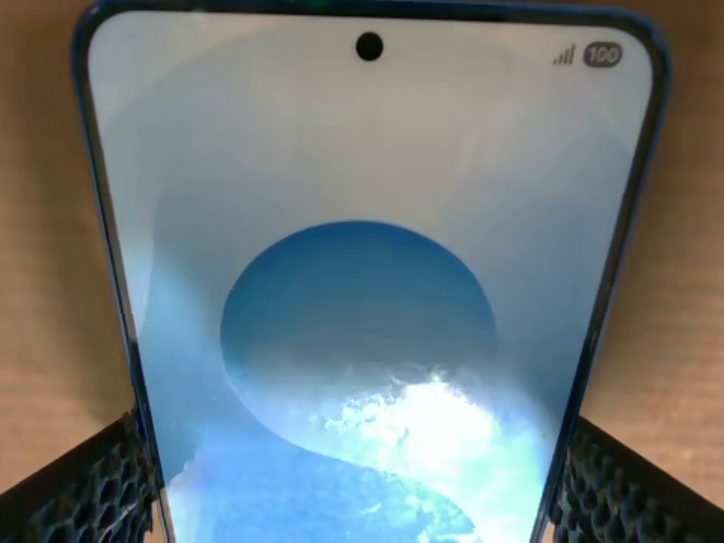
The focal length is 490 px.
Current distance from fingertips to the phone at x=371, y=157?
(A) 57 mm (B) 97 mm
(A) 57 mm
